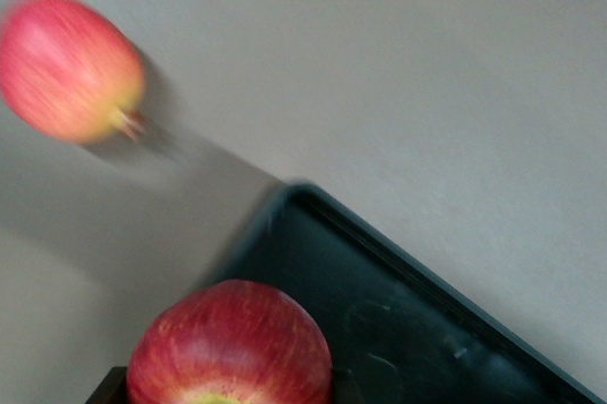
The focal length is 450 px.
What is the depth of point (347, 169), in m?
0.310
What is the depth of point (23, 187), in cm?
30.3
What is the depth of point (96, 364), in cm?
33.4
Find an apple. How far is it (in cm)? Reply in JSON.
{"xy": [229, 391], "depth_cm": 12.8}
